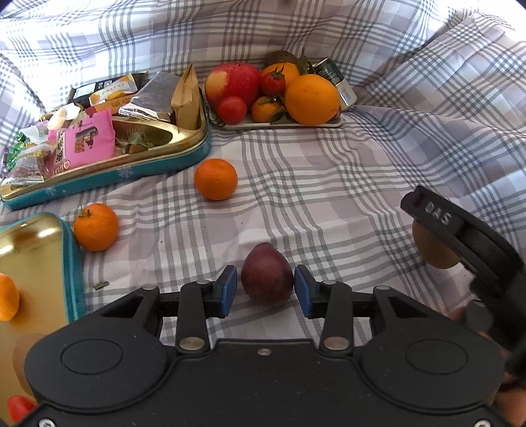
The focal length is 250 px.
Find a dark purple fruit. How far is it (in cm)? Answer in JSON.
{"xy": [267, 279], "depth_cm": 13.4}
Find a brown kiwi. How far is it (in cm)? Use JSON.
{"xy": [433, 251], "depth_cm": 15.9}
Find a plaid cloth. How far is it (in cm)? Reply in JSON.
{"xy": [437, 74], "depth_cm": 25.2}
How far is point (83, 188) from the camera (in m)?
0.20
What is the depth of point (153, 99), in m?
0.25
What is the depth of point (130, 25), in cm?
21.2
